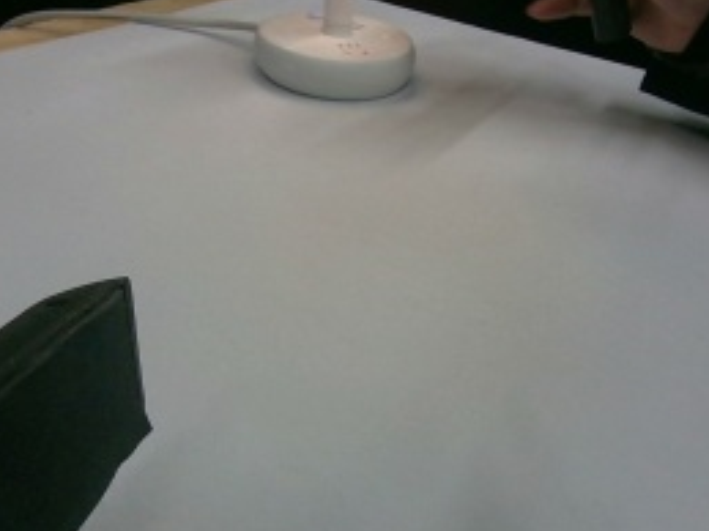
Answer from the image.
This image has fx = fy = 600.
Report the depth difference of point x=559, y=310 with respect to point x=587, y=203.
about -77 mm
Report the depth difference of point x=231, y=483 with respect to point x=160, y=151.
about -158 mm
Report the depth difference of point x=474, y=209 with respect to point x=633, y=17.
about -71 mm
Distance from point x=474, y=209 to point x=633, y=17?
about 194 mm
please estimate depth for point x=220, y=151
about 343 mm
